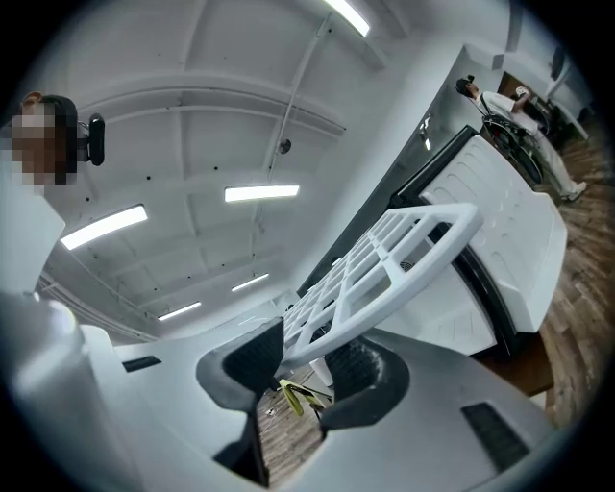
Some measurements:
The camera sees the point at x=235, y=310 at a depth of 4.44 meters.
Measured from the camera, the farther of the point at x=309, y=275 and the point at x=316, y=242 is the point at x=309, y=275.
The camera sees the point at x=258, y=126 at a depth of 1.78 meters.
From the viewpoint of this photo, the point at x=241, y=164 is 2.17 meters away.
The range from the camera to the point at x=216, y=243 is 3.29 meters.
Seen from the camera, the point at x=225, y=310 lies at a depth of 4.31 meters.
